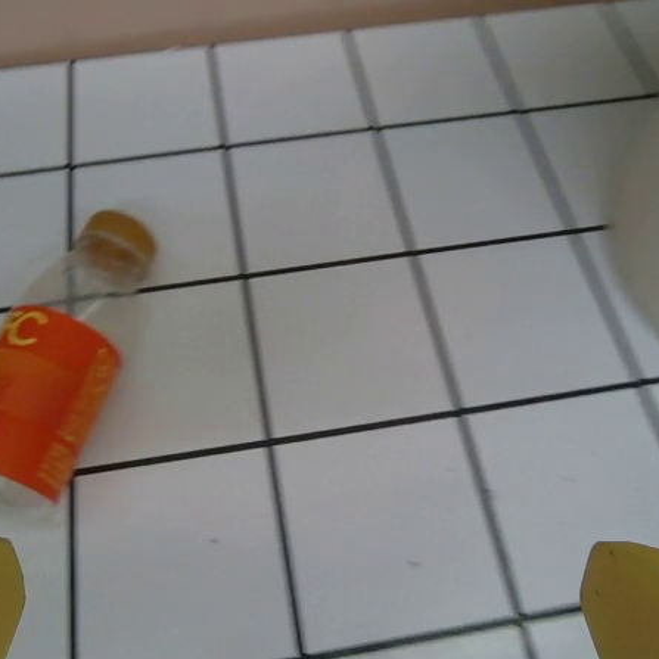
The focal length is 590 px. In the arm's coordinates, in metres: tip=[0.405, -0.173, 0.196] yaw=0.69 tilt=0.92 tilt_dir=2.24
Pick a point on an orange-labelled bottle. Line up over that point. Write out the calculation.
Orange-labelled bottle: pixel (28, 395)
Going straight down, the gripper lands at: (288, 619)
Gap right in the image ≈ -0.109 m
Gap up in the image ≈ 0.083 m
Image right, in the arm's axes = (cos(yaw), sin(yaw)) = (cos(0.69), sin(0.69)) = (0.771, 0.637)
Image up, in the arm's axes = (-sin(yaw), cos(yaw)) = (-0.637, 0.771)
Move = gap right * image right + gap up * image up = -0.109 * (0.771, 0.637) + 0.083 * (-0.637, 0.771) = (-0.137, -0.005) m
Goal = tip + move = (0.405, -0.173) + (-0.137, -0.005) = (0.268, -0.178) m
Distance to move = sqrt((-0.137)^2 + (-0.005)^2) = 0.137 m
Lined up to begin with (within 0.02 m)? 0.137 >= 0.02, so no
